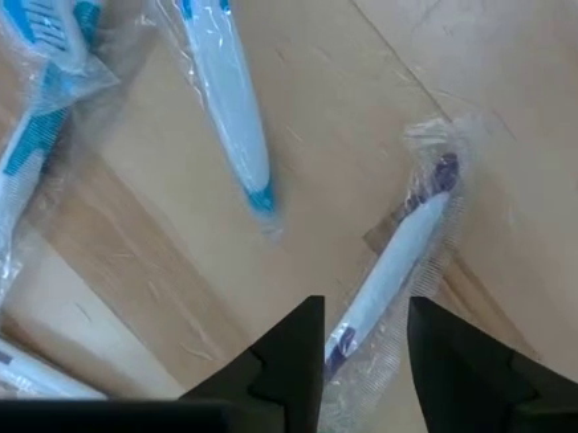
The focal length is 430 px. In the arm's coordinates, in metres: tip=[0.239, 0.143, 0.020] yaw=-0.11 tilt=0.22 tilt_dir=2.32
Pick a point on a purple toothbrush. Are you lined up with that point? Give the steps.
Purple toothbrush: at (395, 269)
Spot straight below the gripper: (375, 275)
Error right in the image ≈ 0.007 m
Error up in the image ≈ 0.003 m
Image right, in the arm's axes = (cos(yaw), sin(yaw)) = (cos(-0.11), sin(-0.11)) = (0.994, -0.110)
Image up, in the arm's axes = (-sin(yaw), cos(yaw)) = (0.110, 0.994)
Move = error right × image right + error up × image up = 0.007 × (0.994, -0.110) + 0.003 × (0.110, 0.994) = (0.007, 0.002) m
Target = tip + move = (0.239, 0.143) + (0.007, 0.002) = (0.246, 0.145) m
Length of the move = √(0.007² + 0.002²) = 0.007 m
Lined up (within 0.02 m)? 0.007 < 0.02, so yes
